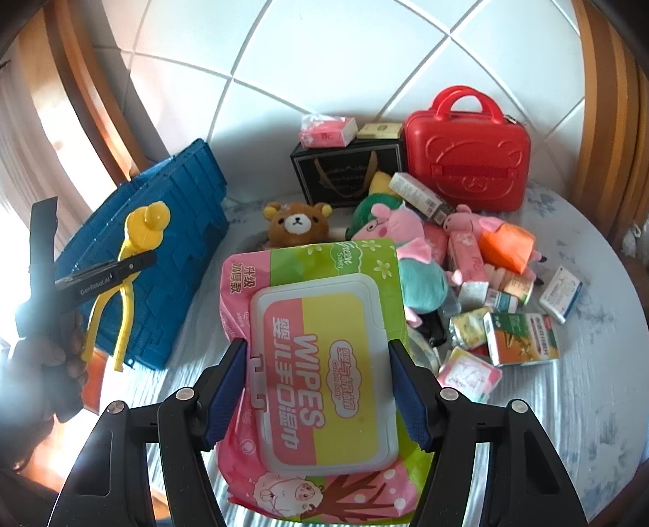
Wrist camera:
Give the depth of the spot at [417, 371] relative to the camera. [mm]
84 mm
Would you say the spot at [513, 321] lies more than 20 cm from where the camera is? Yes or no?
Yes
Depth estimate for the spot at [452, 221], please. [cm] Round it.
42 cm
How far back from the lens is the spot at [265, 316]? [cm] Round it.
11 cm
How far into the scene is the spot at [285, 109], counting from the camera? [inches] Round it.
24 in
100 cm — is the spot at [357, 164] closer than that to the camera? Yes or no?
Yes
